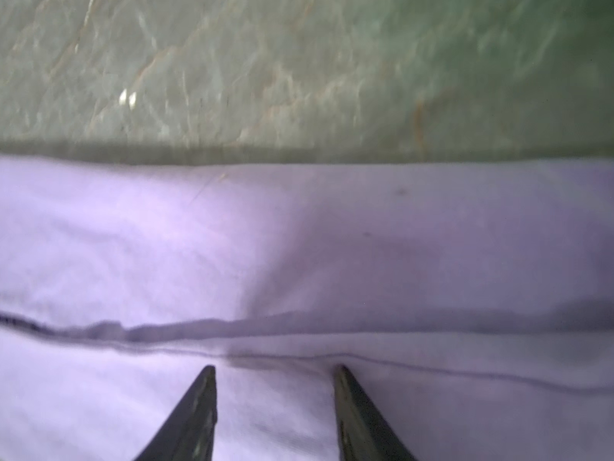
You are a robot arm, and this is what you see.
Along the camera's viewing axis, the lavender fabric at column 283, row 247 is 104 millimeters out.
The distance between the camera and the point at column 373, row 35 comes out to 94 millimeters.
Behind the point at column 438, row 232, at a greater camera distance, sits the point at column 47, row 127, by 54 millimeters.
